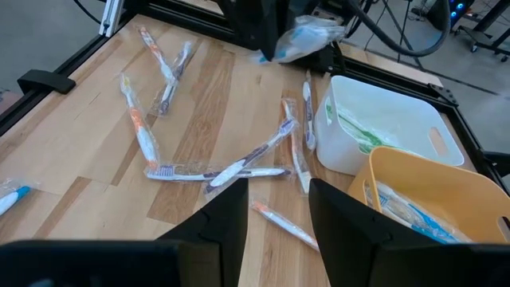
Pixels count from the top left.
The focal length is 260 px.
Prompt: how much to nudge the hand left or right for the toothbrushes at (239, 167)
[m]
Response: left 0.031 m

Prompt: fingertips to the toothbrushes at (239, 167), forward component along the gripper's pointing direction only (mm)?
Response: approx. 207 mm

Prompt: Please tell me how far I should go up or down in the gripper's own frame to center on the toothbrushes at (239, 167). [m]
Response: down 0.090 m

